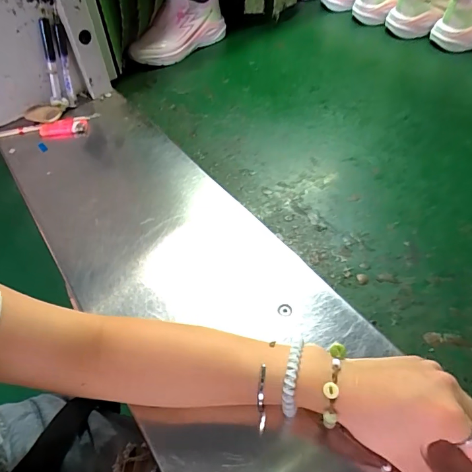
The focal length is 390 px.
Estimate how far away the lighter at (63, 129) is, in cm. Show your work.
Opposite edges: (38, 133), (88, 122)
Actual span ≈ 8.7 cm
Span in pixels = √((88 - 38)² + (133 - 122)²) = 51 px
Depth = focal length × actual span / span in pixels = 390 × 8.7 / 51 = 66.5 cm
